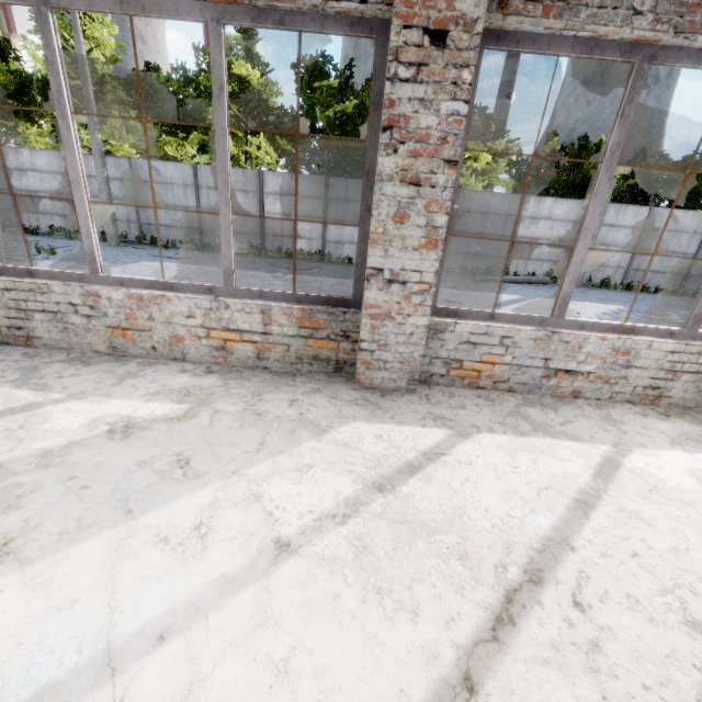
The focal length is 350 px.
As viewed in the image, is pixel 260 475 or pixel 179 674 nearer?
pixel 179 674

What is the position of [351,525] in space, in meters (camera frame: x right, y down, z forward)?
(0.00, 0.98, 1.97)

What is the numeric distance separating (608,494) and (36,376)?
15.2 ft

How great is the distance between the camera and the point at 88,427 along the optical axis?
8.36 ft

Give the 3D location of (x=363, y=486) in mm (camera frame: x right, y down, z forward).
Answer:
(81, 868, 2250)

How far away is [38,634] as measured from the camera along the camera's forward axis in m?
1.39

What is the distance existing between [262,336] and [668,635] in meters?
3.29

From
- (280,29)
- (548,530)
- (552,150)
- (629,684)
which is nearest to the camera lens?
(629,684)

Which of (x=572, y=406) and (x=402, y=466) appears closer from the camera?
(x=402, y=466)

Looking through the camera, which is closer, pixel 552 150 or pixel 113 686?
pixel 113 686

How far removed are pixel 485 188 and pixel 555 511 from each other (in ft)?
74.7

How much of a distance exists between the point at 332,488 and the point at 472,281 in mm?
15026

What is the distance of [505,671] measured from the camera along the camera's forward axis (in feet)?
4.61

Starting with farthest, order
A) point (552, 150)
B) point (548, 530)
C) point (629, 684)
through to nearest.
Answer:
point (552, 150), point (548, 530), point (629, 684)

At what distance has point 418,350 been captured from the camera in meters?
3.24

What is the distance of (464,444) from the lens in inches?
108

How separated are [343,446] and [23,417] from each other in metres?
2.37

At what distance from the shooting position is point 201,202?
16.7 m

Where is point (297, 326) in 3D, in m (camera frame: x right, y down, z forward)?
(-0.52, -0.24, 3.40)

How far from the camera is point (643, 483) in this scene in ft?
8.23

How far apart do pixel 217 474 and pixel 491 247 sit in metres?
17.7

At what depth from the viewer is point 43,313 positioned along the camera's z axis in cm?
345

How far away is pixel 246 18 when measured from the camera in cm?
259
